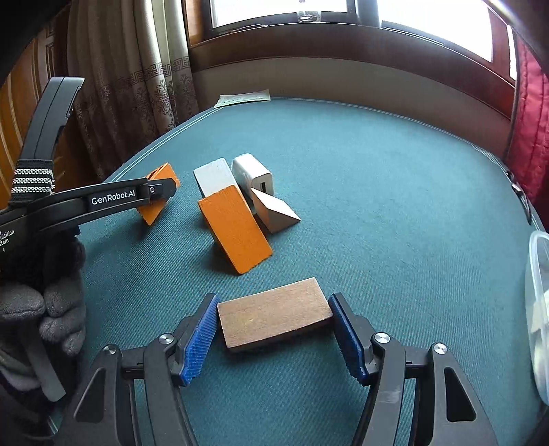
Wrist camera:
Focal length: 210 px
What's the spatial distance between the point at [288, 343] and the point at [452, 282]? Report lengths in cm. around 13.3 cm
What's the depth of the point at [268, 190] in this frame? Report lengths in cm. around 18.5 cm
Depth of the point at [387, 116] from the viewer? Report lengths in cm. around 35.3 cm
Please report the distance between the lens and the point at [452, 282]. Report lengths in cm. around 11.9 cm
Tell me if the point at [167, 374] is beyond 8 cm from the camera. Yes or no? no
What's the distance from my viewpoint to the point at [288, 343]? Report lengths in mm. around 111 mm
